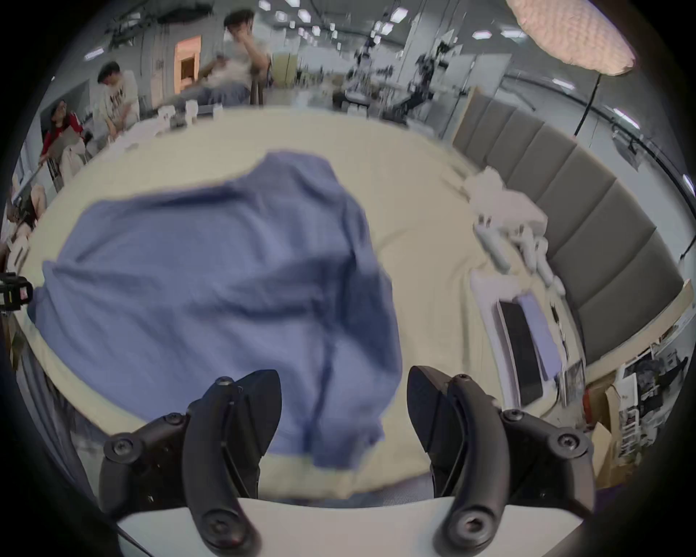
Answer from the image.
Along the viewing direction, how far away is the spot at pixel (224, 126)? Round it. About 19 inches
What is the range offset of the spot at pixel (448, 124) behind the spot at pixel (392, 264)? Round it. About 83 inches
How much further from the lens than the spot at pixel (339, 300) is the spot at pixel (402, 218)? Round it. About 5 inches
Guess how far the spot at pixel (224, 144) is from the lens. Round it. About 15 inches
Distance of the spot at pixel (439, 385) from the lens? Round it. About 3 inches
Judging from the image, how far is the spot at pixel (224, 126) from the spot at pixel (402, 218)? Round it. About 26 inches
